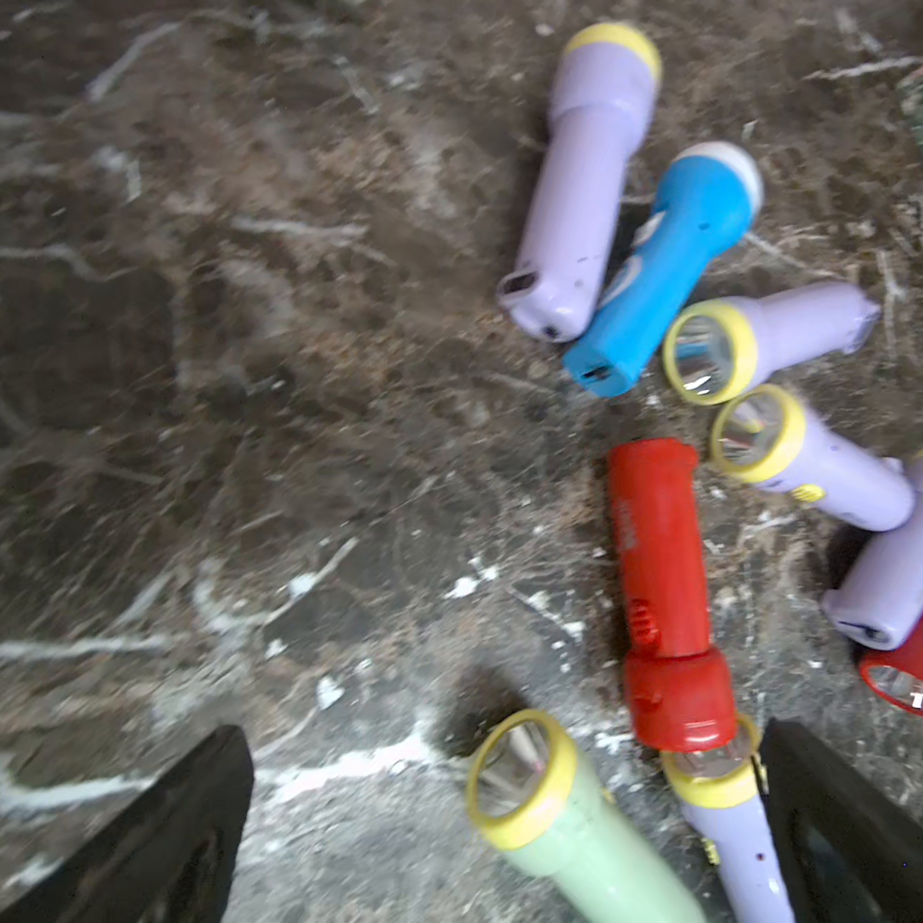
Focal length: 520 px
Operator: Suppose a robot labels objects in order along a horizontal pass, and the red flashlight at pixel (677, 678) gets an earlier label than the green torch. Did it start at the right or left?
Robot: Right
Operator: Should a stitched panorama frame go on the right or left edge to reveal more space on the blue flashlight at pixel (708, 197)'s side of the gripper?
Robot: Right
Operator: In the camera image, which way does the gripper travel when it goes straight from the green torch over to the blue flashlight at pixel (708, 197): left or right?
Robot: Right
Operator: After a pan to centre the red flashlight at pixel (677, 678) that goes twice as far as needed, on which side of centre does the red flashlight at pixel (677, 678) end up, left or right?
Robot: Left
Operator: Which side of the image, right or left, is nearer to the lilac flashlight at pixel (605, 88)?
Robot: Right
